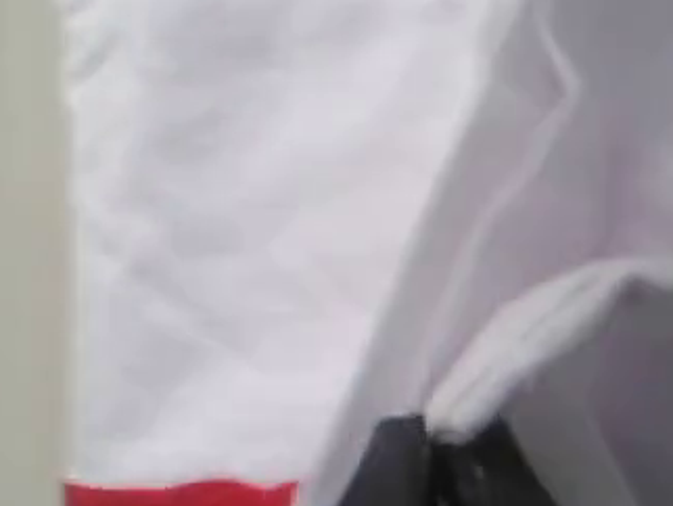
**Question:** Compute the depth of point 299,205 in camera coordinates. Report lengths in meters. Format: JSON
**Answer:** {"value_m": 0.193}

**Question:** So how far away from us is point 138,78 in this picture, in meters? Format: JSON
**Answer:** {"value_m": 0.209}

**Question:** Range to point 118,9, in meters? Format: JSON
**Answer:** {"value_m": 0.216}

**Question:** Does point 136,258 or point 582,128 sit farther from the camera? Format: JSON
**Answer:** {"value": "point 136,258"}

